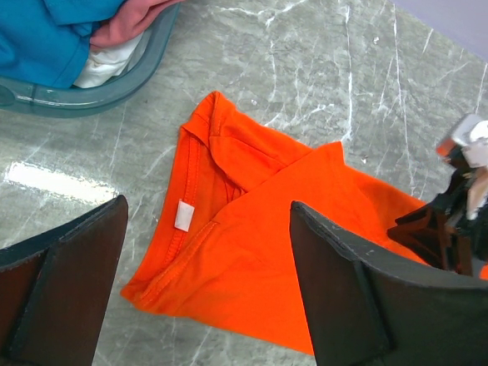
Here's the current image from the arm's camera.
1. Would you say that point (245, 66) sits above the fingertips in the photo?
yes
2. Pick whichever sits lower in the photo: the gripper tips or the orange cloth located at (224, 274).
the orange cloth located at (224, 274)
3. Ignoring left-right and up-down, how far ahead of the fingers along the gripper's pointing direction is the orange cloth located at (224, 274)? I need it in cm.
4.1
